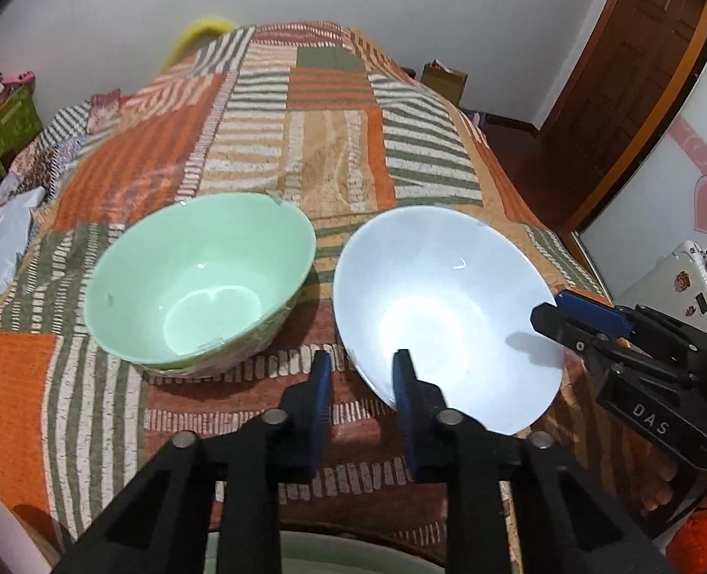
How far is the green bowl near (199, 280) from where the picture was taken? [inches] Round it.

8 in

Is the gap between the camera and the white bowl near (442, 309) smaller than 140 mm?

no

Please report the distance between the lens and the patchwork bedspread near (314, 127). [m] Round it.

0.31 m

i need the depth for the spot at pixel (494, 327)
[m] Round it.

0.19 m

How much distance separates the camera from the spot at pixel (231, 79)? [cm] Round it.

34 cm

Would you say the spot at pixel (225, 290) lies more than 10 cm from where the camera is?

yes

